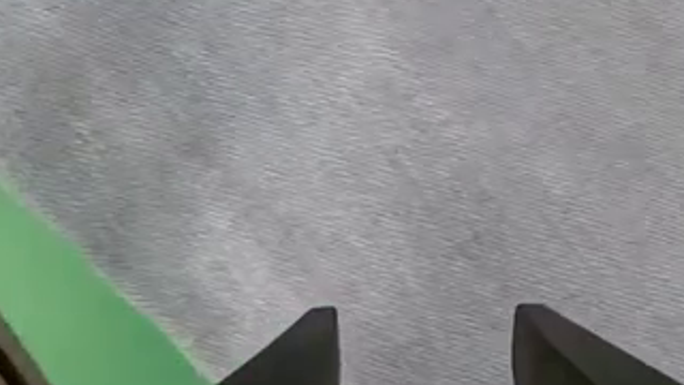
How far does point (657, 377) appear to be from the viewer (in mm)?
78

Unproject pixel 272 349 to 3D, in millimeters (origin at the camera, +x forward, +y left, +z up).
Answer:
(87, 9, -20)

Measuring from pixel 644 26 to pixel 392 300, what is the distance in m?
0.091

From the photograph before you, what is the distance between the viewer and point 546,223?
175 millimetres

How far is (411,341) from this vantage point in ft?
0.597

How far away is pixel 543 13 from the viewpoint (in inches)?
6.47

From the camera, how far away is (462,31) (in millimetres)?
166

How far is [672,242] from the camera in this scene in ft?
0.567

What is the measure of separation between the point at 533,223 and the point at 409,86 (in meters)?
0.047

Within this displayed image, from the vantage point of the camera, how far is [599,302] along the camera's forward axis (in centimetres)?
17.4

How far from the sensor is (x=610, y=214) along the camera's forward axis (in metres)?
0.173

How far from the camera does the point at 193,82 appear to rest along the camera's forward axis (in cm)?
16.9

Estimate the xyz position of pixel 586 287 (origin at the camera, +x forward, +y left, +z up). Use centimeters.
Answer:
(17.5, -6.2, -2.4)

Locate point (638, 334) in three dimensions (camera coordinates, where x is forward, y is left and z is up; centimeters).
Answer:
(17.3, -7.6, -3.6)
